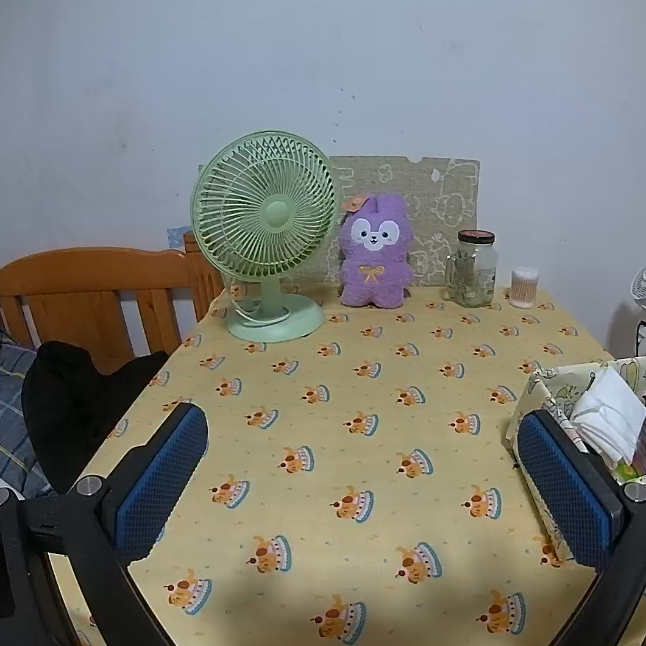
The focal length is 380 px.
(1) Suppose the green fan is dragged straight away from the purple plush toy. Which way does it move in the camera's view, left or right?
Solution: left
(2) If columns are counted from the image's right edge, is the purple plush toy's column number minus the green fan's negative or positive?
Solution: negative
